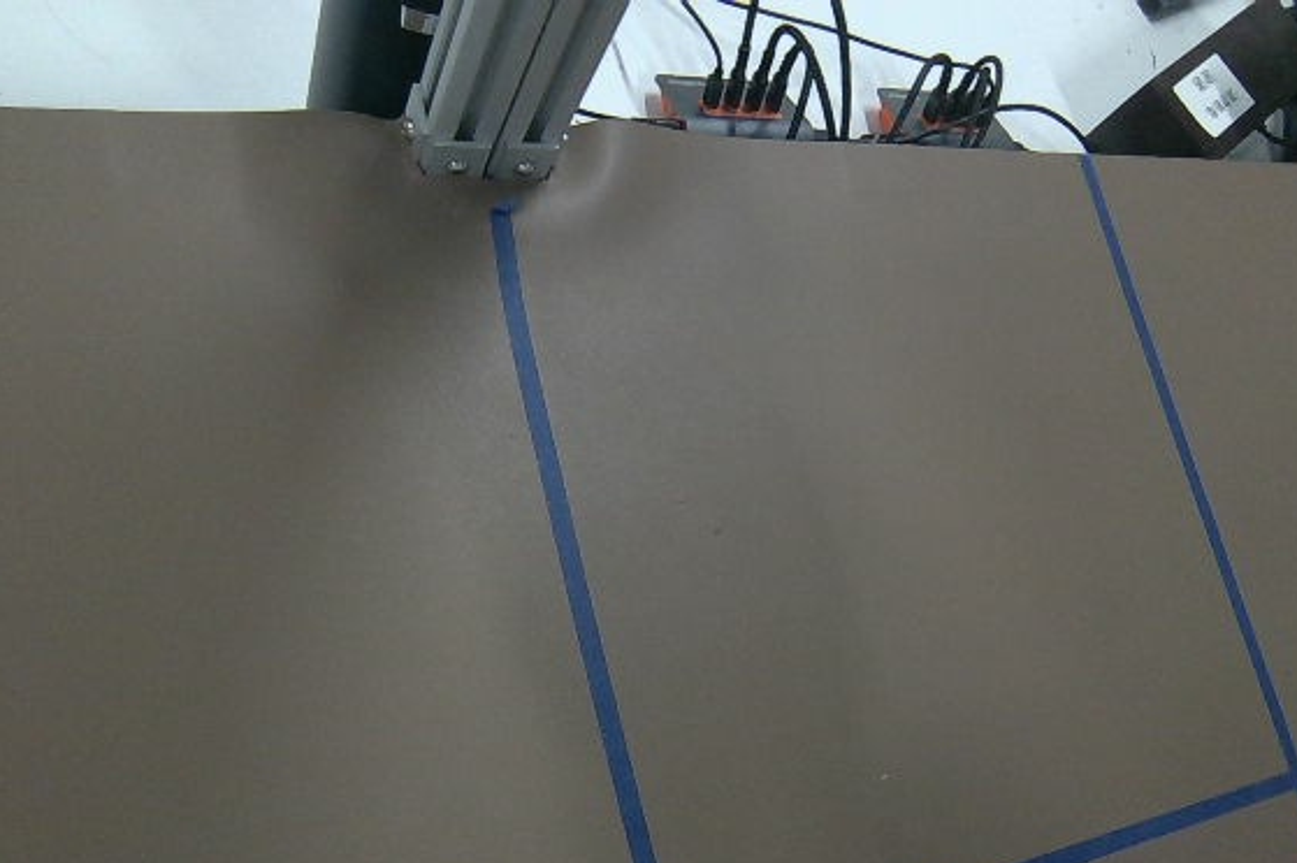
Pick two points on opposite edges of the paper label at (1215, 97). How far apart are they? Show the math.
Real size ≈ 5.0 cm
Edges: (1193, 69), (1233, 120)
Size in pixels = sqrt((1233 - 1193)^2 + (120 - 69)^2) = 65 px
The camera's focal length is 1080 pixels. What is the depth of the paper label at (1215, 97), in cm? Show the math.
Distance from the camera = focal length * real size / size in pixels = 1080 * 5.0 / 65 = 83.1 cm
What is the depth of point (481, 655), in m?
0.44
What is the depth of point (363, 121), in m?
0.49
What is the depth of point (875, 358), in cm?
57.0
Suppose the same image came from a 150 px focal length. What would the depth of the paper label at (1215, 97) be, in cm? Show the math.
Distance from the camera = focal length * real size / size in pixels = 150 * 5.0 / 65 = 11.5 cm
